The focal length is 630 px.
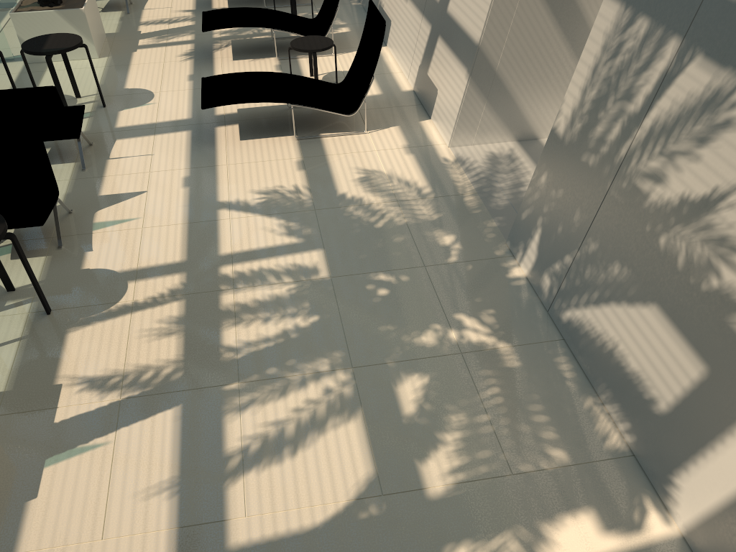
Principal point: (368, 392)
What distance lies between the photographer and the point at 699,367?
3.46 metres

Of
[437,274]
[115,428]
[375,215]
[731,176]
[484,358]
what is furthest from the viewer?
[375,215]

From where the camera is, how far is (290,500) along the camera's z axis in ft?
12.4

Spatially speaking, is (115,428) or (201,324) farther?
(201,324)

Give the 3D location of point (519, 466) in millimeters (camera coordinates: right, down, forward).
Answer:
(947, 465, 3923)

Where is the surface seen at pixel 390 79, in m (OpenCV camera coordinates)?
(0.31, -4.22, 8.45)

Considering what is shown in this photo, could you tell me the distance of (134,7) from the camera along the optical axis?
10942mm

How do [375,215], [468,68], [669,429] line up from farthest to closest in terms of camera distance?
[468,68] → [375,215] → [669,429]

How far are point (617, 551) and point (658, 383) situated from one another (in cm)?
104

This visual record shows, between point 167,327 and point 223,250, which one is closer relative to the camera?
point 167,327

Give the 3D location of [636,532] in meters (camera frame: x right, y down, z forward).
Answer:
(1.54, 0.80, 3.59)

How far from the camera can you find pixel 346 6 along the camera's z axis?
10828 mm

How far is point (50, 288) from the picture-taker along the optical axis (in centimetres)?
528

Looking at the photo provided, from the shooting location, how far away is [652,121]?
152 inches

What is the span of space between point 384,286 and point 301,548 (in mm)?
2504

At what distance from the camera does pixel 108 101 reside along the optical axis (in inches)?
317

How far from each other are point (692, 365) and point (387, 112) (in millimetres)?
5555

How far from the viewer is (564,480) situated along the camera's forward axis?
3845 mm

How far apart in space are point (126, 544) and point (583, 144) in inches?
161

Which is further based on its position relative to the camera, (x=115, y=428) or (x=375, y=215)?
(x=375, y=215)

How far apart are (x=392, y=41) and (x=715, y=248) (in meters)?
7.31

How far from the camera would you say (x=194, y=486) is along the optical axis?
3848 mm

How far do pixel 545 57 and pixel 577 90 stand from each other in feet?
7.43
